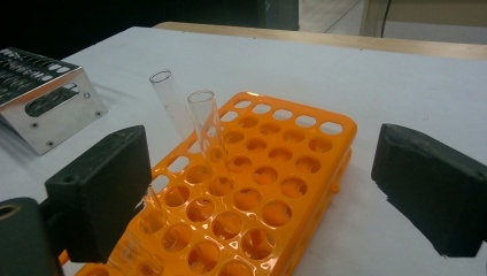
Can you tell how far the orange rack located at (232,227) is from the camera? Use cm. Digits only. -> 15.5
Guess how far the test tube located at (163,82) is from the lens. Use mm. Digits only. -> 167
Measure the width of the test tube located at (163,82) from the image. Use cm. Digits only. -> 1.3
